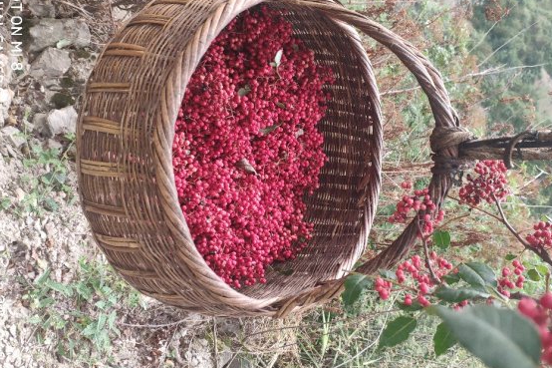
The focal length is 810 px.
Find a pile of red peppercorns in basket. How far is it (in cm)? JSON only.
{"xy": [250, 146], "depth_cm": 92.4}
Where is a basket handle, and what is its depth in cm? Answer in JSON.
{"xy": [449, 128], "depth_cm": 81.7}
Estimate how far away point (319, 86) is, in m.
0.967
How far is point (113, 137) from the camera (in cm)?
71.7
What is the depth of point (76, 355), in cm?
89.6
